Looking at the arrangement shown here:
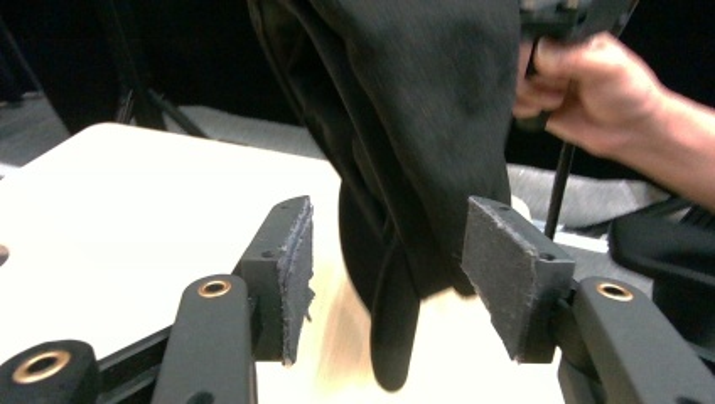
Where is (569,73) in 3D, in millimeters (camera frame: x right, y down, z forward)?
(129, -79, 223)

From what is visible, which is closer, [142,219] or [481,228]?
[481,228]

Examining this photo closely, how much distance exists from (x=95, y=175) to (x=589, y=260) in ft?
4.707

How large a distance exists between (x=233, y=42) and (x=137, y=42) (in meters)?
0.339

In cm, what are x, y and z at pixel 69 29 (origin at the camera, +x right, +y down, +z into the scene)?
(-90.1, -54.3, 113.8)

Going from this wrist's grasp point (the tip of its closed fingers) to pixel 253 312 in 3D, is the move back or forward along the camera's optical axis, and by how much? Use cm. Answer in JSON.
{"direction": "back", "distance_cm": 4.4}

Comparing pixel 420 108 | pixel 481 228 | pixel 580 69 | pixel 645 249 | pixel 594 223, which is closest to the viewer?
pixel 481 228

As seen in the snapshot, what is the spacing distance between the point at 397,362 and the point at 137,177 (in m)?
0.376

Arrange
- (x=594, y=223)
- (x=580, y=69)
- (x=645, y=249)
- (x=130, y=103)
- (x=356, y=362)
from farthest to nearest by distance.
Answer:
1. (x=594, y=223)
2. (x=130, y=103)
3. (x=645, y=249)
4. (x=356, y=362)
5. (x=580, y=69)

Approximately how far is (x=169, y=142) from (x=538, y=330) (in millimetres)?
517

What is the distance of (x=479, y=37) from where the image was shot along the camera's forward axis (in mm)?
144

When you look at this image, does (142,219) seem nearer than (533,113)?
No

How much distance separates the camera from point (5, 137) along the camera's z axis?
1530 millimetres

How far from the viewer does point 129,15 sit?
1.048 meters

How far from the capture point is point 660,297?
38.1 cm

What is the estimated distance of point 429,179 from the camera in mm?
154

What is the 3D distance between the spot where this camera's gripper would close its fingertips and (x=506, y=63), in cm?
9.2

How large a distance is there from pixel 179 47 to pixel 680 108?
1.187 metres

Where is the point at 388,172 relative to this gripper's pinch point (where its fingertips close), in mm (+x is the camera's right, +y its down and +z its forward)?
(4, -21, 48)

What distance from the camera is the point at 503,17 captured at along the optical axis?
0.146 meters

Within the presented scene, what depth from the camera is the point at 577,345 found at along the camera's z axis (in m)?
0.067

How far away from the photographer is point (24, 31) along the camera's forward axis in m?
1.188

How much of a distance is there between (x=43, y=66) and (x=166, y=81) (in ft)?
1.613

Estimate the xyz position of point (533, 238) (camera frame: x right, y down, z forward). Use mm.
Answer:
(38, 8, 79)

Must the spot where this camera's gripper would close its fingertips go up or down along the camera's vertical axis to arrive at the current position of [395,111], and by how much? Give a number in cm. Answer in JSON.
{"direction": "up", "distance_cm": 4.3}

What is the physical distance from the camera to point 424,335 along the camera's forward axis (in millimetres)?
307

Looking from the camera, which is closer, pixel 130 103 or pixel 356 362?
pixel 356 362
